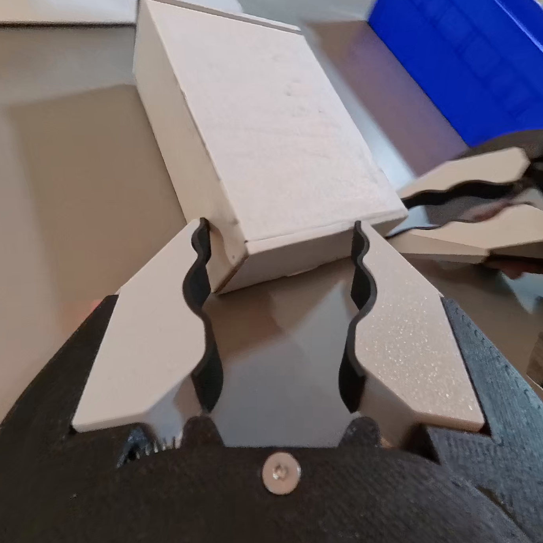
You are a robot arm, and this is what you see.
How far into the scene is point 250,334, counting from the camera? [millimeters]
167 millimeters
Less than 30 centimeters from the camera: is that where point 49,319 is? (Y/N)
Y
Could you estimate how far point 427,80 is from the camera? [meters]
0.368 meters
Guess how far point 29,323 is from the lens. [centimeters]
13.4 centimeters
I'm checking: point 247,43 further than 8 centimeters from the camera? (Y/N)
Y
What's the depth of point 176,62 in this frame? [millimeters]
150 millimeters
